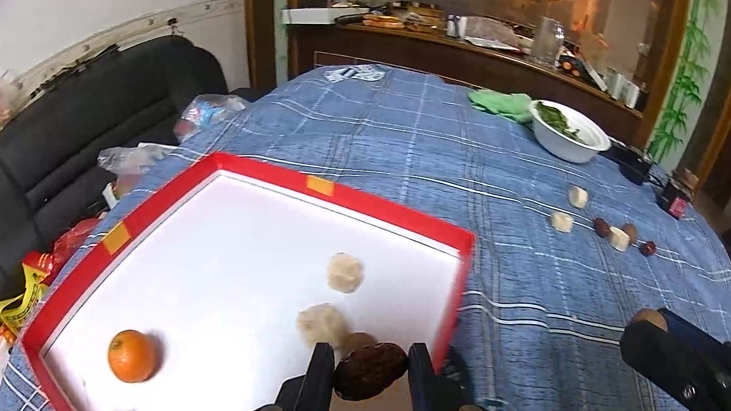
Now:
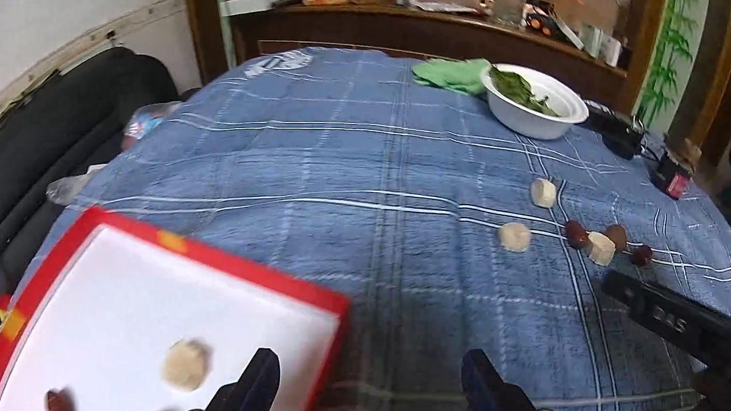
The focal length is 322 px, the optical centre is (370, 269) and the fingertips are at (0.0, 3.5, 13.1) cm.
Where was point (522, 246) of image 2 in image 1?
[566, 228]
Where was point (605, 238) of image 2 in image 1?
[622, 232]
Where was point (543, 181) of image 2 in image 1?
[578, 189]
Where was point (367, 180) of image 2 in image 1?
[455, 173]
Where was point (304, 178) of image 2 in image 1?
[407, 164]
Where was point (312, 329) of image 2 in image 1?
[446, 257]
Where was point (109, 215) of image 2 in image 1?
[239, 160]
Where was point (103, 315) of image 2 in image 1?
[237, 238]
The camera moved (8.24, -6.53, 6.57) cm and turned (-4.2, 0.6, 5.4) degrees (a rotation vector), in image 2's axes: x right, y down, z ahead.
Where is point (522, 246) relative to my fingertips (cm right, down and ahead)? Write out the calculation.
In image 1: (566, 228)
Lens distortion: too large to triangulate
Depth ≈ 21.6 cm
Right of the camera ≈ 11.0 cm
Down from the camera ≈ -1.7 cm
Offset = (right, down, depth) - fingertips = (11.0, -1.7, 21.6) - (0.0, 3.5, 13.1) = (11.0, -5.2, 8.5) cm
Between the fingers? no
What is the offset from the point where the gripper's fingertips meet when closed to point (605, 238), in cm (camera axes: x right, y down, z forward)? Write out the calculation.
In image 1: (622, 232)
Lens distortion: too large to triangulate
Depth ≈ 21.9 cm
Right of the camera ≈ 19.9 cm
Down from the camera ≈ -2.6 cm
Offset = (right, down, depth) - fingertips = (19.9, -2.6, 21.9) - (0.0, 3.5, 13.1) = (19.9, -6.1, 8.8) cm
Between the fingers? no
